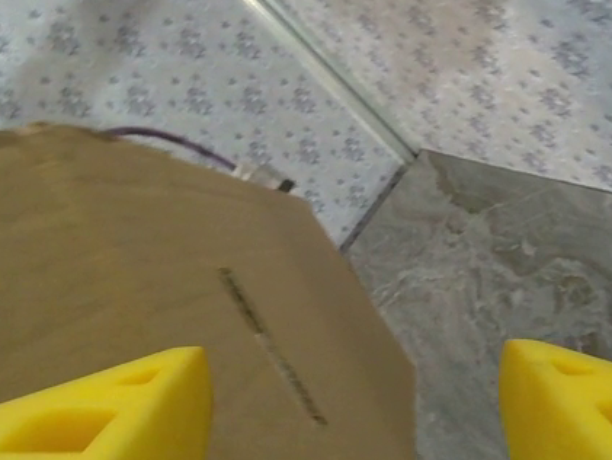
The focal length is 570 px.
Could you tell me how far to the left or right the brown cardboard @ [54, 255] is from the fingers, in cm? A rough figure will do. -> left: 6 centimetres
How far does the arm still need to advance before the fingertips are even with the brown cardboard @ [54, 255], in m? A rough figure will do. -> 0.03 metres
